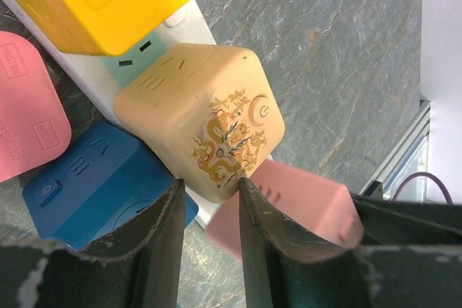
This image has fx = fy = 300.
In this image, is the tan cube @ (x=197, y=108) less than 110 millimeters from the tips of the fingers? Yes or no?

Yes.

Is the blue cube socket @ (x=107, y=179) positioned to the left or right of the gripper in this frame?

Left.

